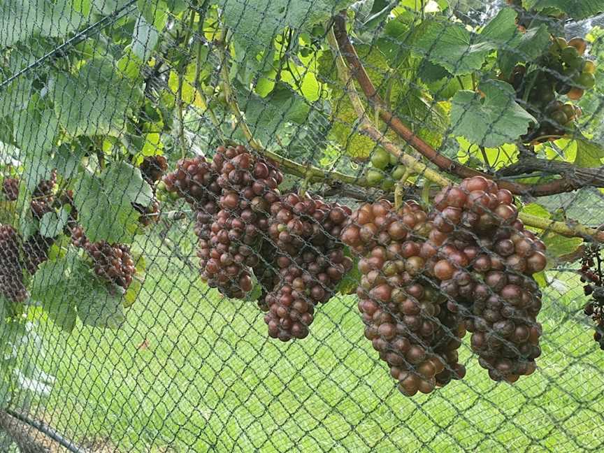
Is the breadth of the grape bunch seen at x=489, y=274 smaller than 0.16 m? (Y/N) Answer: Y.
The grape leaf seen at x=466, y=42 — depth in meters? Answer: 0.972 m.
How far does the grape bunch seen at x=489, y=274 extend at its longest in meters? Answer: 0.176 m.
